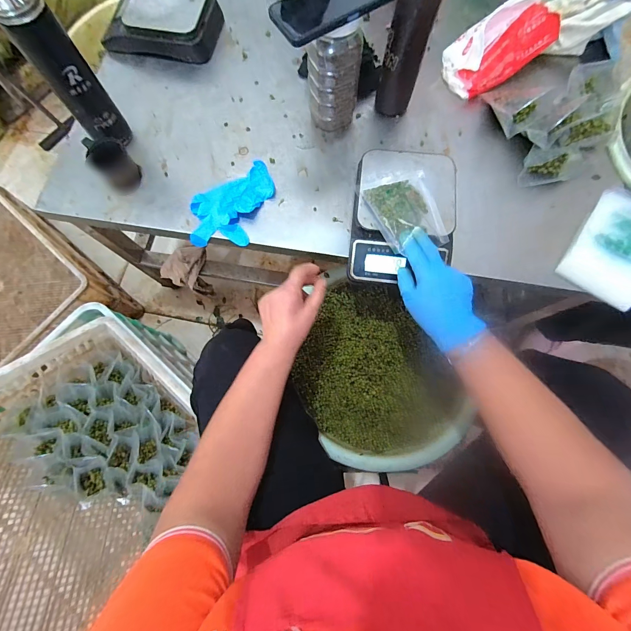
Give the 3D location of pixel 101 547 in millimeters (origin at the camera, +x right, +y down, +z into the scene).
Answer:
(-395, 429, 544)

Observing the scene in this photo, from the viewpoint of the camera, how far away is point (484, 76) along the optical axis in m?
0.549

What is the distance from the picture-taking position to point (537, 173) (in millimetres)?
510

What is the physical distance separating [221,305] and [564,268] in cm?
82.9

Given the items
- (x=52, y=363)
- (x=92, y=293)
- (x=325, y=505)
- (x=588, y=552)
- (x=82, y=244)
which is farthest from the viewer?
(x=82, y=244)

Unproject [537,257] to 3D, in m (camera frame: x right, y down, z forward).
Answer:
(0.355, -0.092, 0.482)

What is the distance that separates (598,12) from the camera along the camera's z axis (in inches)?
20.39

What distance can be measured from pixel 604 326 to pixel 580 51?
0.531m

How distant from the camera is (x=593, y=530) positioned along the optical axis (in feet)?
0.836

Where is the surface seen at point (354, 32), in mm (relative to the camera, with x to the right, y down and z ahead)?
(55, -401, 427)

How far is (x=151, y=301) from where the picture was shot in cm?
93.9

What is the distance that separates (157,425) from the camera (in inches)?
22.56

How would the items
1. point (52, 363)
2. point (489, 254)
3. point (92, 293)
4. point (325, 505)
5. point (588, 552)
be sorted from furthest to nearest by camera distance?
point (92, 293) > point (52, 363) > point (489, 254) > point (325, 505) > point (588, 552)

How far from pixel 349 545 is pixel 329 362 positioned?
34.7cm

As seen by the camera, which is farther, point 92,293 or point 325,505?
point 92,293

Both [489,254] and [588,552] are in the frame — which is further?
[489,254]

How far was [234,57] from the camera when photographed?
0.609m

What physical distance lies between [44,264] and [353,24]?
3.118ft

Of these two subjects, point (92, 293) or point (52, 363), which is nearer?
point (52, 363)

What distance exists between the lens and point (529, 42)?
1.736 feet

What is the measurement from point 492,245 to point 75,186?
29.23 inches

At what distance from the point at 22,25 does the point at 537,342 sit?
117.7 centimetres

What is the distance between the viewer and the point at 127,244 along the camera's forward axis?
68.8 centimetres
